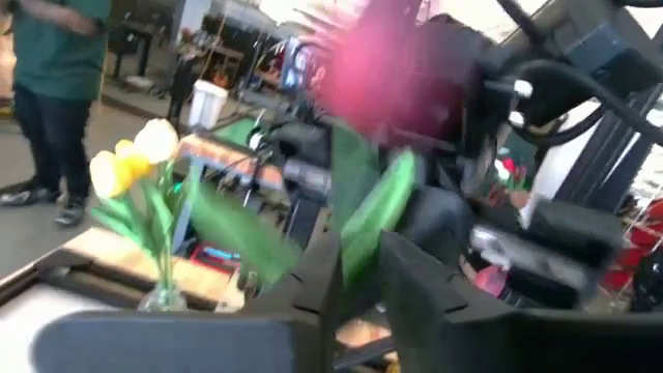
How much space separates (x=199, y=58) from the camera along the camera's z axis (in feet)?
15.764

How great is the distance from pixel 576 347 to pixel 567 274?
0.156m

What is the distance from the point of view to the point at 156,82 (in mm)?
5062

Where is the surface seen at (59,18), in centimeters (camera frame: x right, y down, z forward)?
(-134.4, -84.0, 162.9)

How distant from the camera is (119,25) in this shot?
486.4 centimetres

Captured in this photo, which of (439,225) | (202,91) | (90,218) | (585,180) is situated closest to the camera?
(439,225)

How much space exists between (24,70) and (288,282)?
2397 millimetres

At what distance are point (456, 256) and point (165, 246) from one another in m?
0.388

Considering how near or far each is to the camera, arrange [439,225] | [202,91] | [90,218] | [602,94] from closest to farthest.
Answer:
[439,225] < [602,94] < [90,218] < [202,91]

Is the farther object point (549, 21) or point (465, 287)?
point (549, 21)

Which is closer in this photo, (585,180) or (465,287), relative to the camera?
(465,287)

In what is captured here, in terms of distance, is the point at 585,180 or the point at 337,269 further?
the point at 585,180

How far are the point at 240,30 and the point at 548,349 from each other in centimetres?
541.0

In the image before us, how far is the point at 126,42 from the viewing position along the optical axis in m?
4.927

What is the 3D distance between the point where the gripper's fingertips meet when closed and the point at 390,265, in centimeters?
2.1

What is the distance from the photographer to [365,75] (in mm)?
146

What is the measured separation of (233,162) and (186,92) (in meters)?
3.632

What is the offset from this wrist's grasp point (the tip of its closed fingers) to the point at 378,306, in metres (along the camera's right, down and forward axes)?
(0.009, 0.030, 0.031)

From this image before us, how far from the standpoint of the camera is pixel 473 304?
6.1 cm

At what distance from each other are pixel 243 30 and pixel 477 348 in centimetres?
537.6

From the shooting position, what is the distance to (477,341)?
0.048 meters

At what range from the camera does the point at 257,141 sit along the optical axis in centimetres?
162.0

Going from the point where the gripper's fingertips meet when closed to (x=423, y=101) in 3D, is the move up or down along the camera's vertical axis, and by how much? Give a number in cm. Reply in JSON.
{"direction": "up", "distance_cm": 6.0}

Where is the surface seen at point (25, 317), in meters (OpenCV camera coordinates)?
(-0.449, 0.187, 0.484)

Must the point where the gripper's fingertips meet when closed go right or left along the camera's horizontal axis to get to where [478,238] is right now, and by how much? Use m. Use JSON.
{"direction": "right", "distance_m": 0.063}

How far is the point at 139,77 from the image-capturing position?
5.055 m

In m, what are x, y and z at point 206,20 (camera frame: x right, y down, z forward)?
(-1.809, -2.409, 4.743)
